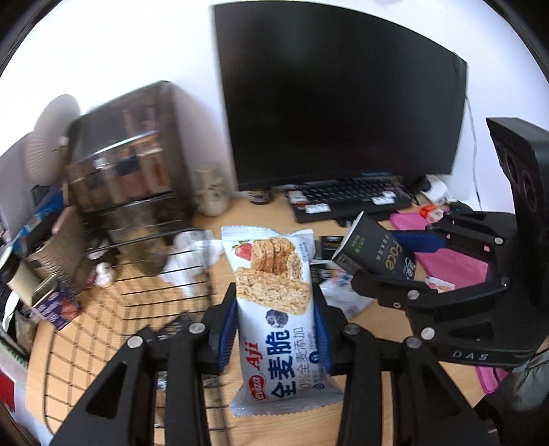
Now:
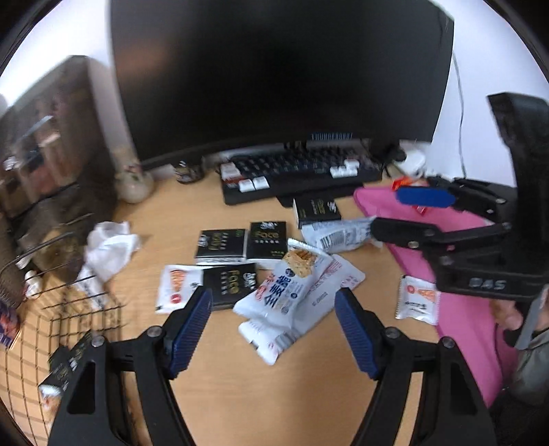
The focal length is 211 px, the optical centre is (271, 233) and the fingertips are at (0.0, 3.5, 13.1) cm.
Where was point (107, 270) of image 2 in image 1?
[197, 265]
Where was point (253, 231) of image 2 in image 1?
[322, 241]
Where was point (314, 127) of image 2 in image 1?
[360, 166]
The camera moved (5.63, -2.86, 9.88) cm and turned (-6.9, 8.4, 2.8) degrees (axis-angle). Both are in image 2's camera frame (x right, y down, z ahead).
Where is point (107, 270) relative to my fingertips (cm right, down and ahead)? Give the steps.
Match in image 1: (197, 265)
Lens distortion: too large to triangulate
Estimated depth ≈ 22.5 cm
Right of the camera ≈ -23.0 cm
Down from the camera ≈ 5.1 cm
From the fingertips = (right, down, depth) - fingertips = (-23.0, 5.1, 22.5) - (0.0, 3.5, 13.1) = (-23.0, 1.6, 9.4) cm
Between the fingers? no
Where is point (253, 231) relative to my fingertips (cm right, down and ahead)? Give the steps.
Match in image 1: (322, 241)
Lens distortion: small
With the camera's turn undone = (322, 241) rotated by (6.9, -8.4, -2.8) degrees = (290, 214)
Shift in x = 290 - 253 = 37 px
Pixels from centre = 290 - 271 = 19 px
Depth = (focal length × move right - pixels from centre × move ahead) / shift = (211 × 5.63 - 19 × 9.88) / 37 = (1187.93 - 187.72) / 37 = 1000.21 / 37 = 27.0 cm
Right of the camera = (x - centre x) × depth / focal length = (253 - 271) × 27.0 / 211 = -2.3 cm
Down from the camera = (y - centre y) × depth / focal length = (231 - 233) × 27.0 / 211 = -0.3 cm
From the fingertips = (right, down, depth) - fingertips = (-2.3, -0.3, 27.0) - (0.0, 3.5, 13.1) = (-2.3, -3.8, 13.9) cm
Between the fingers? no
